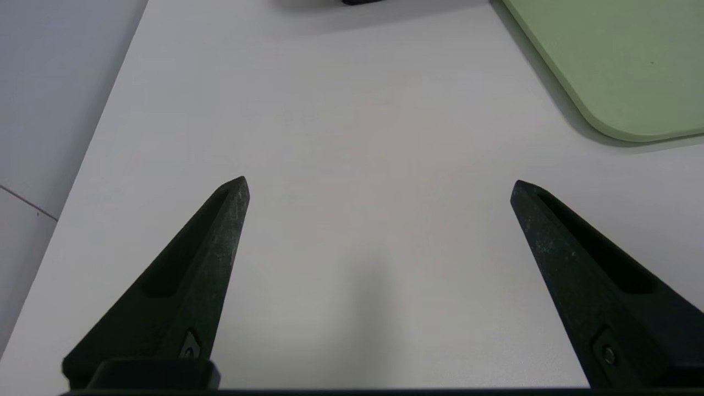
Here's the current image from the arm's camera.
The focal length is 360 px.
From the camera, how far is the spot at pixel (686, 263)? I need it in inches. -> 8.2 inches
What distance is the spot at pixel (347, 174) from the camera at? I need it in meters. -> 0.276 meters
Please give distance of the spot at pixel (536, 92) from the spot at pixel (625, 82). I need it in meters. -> 0.070 meters
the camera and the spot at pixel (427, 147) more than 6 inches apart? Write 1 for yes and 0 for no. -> 1
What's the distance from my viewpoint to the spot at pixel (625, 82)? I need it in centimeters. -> 29.0 centimeters
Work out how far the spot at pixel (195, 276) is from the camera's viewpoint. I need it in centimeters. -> 7.9 centimeters
